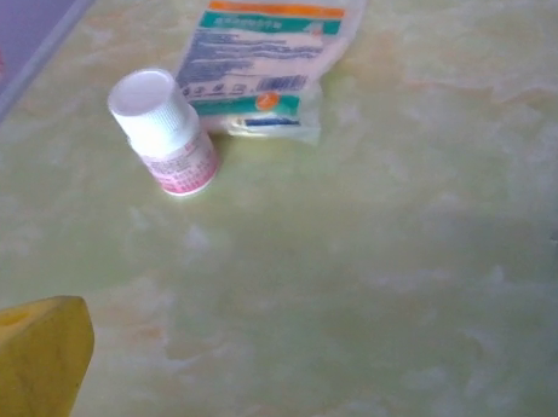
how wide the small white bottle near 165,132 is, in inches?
I'd put it at 1.1 inches.

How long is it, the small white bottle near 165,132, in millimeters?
Somewhere around 55 millimeters.

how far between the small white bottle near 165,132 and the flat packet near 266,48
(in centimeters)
It's about 8.9 centimeters.

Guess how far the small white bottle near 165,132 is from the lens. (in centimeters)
Close to 17.5 centimeters.

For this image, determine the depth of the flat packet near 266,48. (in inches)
9.7 inches or so.

